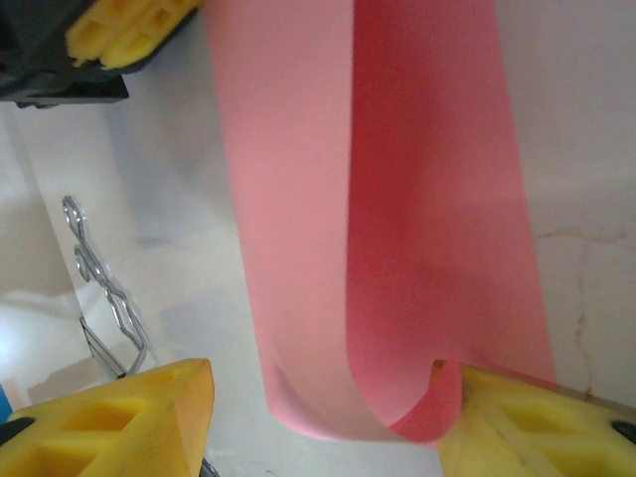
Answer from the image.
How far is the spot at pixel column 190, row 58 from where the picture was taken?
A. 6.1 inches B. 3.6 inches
A.
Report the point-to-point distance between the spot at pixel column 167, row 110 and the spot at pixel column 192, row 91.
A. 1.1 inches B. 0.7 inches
A.
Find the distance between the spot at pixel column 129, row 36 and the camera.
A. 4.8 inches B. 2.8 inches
A.
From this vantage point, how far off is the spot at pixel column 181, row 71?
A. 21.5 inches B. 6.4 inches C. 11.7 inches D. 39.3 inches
B.
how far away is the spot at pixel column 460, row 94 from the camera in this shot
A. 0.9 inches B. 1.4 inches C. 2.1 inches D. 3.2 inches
D.
